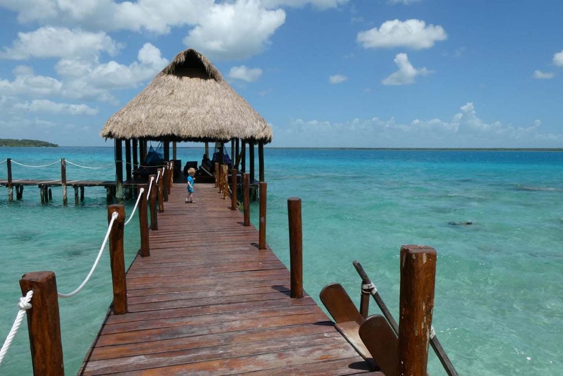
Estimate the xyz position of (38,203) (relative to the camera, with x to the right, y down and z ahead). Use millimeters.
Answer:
(-10338, 654, 16859)

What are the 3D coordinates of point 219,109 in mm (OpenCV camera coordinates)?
(-2433, -3065, 15469)

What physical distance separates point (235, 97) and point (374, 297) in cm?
1413

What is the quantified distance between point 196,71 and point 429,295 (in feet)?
53.6

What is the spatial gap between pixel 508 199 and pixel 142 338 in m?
21.9

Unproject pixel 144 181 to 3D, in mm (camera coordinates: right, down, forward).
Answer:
(-5219, -231, 15156)

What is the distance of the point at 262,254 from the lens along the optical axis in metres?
5.62

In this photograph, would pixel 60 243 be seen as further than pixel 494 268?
Yes

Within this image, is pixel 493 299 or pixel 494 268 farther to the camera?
pixel 494 268

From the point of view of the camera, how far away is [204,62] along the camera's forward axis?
1630 cm

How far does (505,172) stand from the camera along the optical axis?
152 ft

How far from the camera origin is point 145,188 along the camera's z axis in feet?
17.6

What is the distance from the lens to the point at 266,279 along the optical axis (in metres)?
4.52

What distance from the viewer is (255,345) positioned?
9.63ft

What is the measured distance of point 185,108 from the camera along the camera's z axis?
1516 cm

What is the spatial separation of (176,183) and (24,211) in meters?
5.71

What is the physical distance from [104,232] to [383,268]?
7924mm

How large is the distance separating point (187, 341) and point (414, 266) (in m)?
1.86

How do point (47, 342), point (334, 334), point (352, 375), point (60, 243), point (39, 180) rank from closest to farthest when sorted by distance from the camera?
point (47, 342)
point (352, 375)
point (334, 334)
point (60, 243)
point (39, 180)

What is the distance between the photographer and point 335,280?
7.55 m

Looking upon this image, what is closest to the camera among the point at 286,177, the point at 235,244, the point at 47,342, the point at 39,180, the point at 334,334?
the point at 47,342

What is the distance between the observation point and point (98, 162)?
67.6m

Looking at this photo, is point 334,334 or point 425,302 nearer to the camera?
point 425,302
